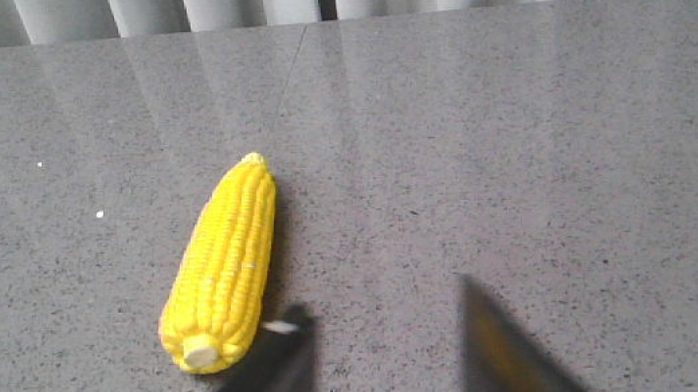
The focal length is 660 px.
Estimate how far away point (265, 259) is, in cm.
38.7
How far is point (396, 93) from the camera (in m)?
0.589
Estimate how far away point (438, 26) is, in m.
0.698
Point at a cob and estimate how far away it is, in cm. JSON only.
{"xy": [210, 318], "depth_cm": 33.1}
